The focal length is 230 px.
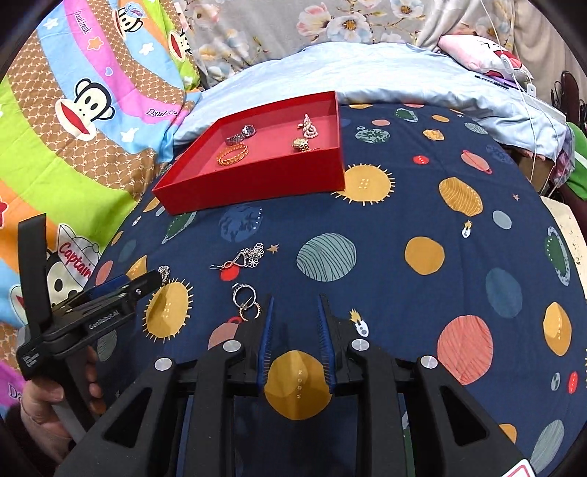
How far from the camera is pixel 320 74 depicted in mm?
511

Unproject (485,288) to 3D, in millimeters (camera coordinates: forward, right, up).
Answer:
(125, 145, -32)

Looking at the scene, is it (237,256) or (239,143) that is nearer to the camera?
(237,256)

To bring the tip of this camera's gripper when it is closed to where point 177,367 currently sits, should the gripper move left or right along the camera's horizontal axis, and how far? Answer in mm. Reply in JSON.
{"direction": "left", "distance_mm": 43}

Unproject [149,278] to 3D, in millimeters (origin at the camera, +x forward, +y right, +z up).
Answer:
(182, -137, -30)

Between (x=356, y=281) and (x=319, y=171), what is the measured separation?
109 millimetres

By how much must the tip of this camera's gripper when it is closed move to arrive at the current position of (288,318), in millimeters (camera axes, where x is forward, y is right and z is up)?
(31, -6, -15)

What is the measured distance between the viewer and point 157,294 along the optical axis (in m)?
0.208

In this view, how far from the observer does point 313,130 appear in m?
0.325

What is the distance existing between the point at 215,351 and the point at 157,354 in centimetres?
14.4

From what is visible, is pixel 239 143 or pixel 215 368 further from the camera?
pixel 239 143

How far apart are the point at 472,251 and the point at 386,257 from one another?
0.259 ft

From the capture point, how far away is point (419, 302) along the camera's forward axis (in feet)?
0.455

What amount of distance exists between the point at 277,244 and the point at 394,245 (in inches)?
4.03

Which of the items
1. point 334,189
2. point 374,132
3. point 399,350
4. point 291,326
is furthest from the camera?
point 374,132

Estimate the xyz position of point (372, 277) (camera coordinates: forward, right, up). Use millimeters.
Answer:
(162, 58, -23)

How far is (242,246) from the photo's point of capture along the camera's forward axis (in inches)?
8.52

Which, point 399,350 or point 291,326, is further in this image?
point 291,326

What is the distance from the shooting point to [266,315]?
0.100m

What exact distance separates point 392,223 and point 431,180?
82 mm

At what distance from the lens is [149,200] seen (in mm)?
360

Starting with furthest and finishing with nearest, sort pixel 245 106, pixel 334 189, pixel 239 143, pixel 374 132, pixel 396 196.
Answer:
pixel 245 106, pixel 239 143, pixel 374 132, pixel 334 189, pixel 396 196

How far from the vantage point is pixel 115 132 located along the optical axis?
1.336 feet

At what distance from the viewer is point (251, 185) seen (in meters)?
0.231

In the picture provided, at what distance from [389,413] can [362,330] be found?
0.095 meters

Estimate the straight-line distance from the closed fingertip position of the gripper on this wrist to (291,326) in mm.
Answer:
33

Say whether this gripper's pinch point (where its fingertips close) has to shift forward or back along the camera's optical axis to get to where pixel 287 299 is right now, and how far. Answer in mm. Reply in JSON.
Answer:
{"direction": "forward", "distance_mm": 41}
